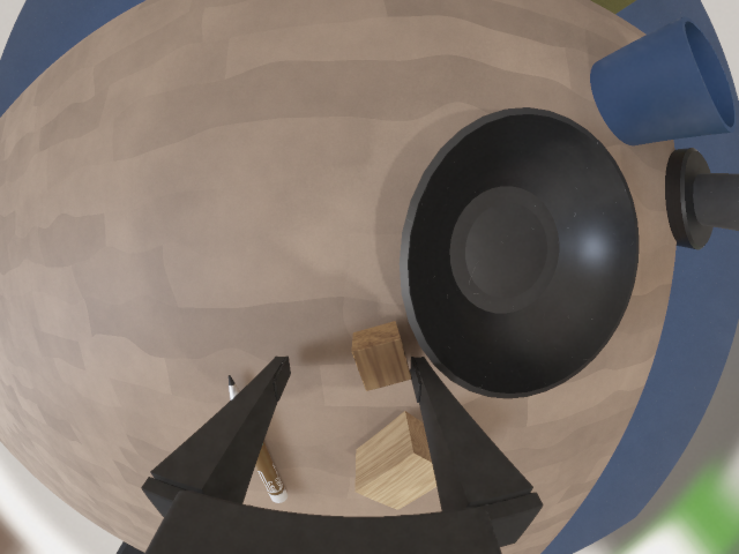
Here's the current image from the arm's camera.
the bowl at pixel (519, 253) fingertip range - 111 mm
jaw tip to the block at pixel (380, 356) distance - 27 mm
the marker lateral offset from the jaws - 61 mm left
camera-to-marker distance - 161 mm
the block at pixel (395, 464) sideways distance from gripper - 25 mm right
